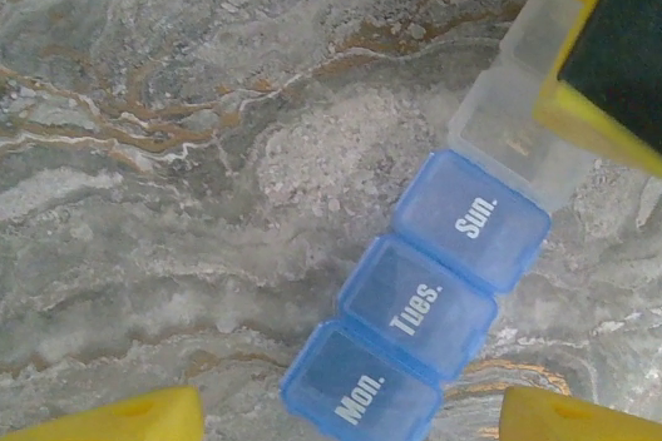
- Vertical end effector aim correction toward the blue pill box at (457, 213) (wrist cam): up
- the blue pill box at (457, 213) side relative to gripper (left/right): right
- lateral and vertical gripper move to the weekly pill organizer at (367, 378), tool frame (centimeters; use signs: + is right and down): (0.5, 2.3)
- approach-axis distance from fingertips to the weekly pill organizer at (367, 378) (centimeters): 3.5
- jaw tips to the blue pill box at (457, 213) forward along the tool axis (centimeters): 5.7
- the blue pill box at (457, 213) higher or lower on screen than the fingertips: higher
